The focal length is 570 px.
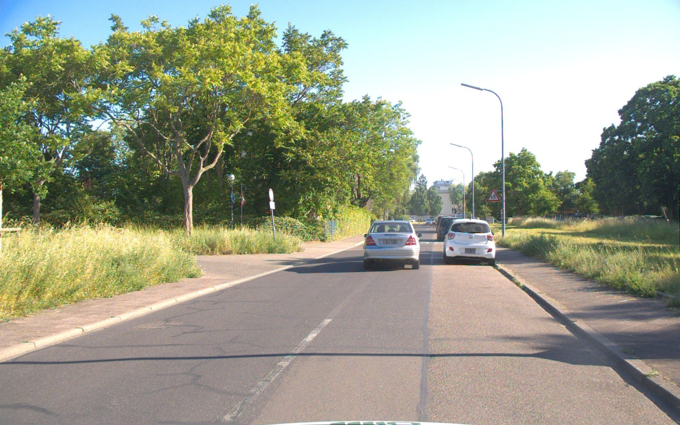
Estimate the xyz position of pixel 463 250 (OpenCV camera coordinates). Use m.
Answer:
(3.93, 1.33, 19.13)

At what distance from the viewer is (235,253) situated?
2575cm

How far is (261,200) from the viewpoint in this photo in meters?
37.2

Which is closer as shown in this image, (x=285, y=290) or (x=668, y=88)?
(x=285, y=290)

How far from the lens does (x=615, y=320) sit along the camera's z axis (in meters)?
8.38

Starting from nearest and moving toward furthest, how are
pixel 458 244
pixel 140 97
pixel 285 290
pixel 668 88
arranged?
pixel 285 290 → pixel 458 244 → pixel 140 97 → pixel 668 88

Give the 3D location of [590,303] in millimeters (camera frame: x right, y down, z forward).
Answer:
(4239, 1564, 9913)

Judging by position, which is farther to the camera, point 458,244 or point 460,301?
point 458,244

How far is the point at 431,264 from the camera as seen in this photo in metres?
19.9

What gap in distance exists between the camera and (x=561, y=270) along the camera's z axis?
1611cm

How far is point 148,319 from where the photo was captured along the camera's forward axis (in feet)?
31.1

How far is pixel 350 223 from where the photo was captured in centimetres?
4832

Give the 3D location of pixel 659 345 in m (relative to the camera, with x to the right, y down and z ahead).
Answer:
(3.67, 1.52, 6.70)

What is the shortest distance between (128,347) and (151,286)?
5.89m

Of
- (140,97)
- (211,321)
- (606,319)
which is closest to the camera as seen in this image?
(606,319)

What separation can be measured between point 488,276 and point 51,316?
10650 mm

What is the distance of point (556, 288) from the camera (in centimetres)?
1229

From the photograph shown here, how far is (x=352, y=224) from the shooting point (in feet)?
161

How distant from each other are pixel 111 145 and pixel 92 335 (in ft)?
223

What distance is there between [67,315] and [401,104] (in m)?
52.8

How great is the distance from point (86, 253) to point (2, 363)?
18.2 ft

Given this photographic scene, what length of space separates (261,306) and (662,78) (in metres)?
68.6

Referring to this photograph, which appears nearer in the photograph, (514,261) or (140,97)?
(514,261)
